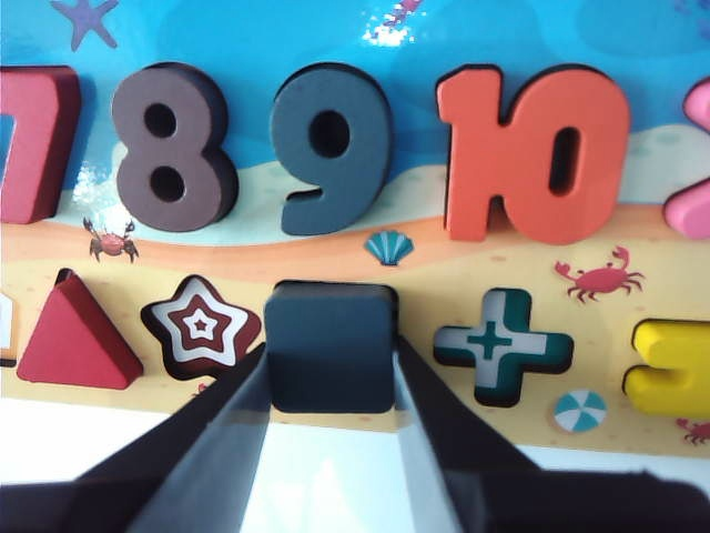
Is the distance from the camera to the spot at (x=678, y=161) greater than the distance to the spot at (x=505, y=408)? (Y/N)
N
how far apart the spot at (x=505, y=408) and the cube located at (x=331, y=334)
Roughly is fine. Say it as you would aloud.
six centimetres
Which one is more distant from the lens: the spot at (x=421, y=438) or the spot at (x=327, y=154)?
the spot at (x=327, y=154)
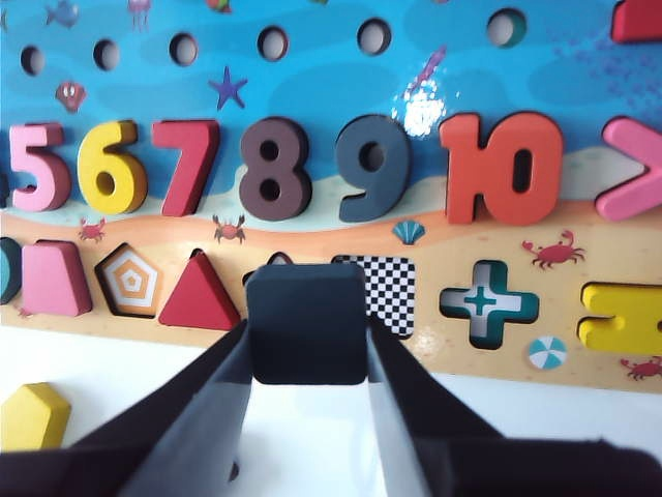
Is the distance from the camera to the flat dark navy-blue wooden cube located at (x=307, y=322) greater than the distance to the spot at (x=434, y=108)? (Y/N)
N
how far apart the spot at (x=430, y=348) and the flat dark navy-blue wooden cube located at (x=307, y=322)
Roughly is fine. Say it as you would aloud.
ten centimetres
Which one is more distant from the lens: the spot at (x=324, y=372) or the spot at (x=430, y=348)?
the spot at (x=430, y=348)
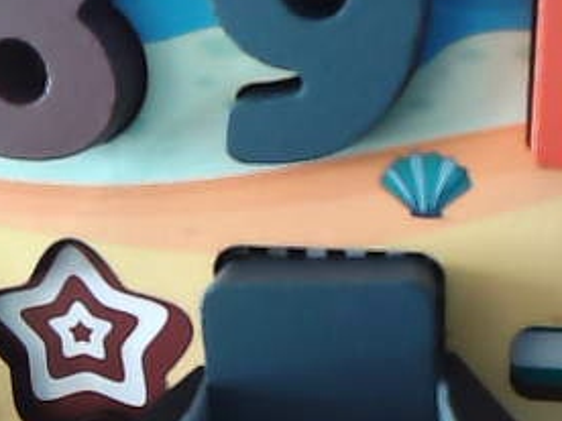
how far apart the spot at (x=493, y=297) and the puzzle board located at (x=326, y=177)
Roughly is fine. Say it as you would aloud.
three centimetres
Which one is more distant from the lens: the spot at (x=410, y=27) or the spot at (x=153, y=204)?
the spot at (x=153, y=204)
